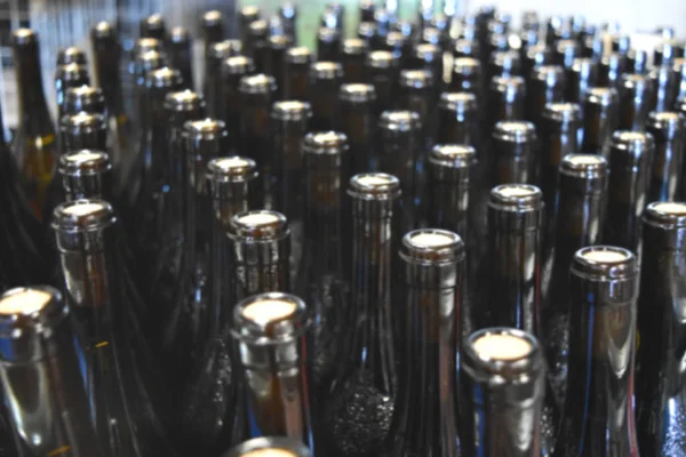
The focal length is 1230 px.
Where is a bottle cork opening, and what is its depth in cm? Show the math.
Location: (502, 347)
Edge pixels: (473, 346), (531, 347)
Span in pixels = sqrt((531 - 473)**2 + (347 - 346)**2) = 58 px
Physical span ~ 2.2 cm
Distance from the camera = focal length * physical span / span in pixels = 1230 * 2.2 / 58 = 46.7 cm
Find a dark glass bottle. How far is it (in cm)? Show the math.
Location: (325, 250)
Edge pixels: (320, 408), (325, 131)
Span in pixels = sqrt((325 - 320)**2 + (408 - 131)**2) = 277 px
Physical span ~ 15.8 cm
Distance from the camera = focal length * physical span / span in pixels = 1230 * 15.8 / 277 = 70.2 cm
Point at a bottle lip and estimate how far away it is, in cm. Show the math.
Location: (503, 353)
Edge pixels: (463, 346), (542, 359)
Span in pixels = sqrt((542 - 463)**2 + (359 - 346)**2) = 80 px
Physical span ~ 3.1 cm
Distance from the camera = focal length * physical span / span in pixels = 1230 * 3.1 / 80 = 47.7 cm
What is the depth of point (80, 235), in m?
0.57
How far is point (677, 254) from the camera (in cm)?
60.9
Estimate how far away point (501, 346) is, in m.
0.48
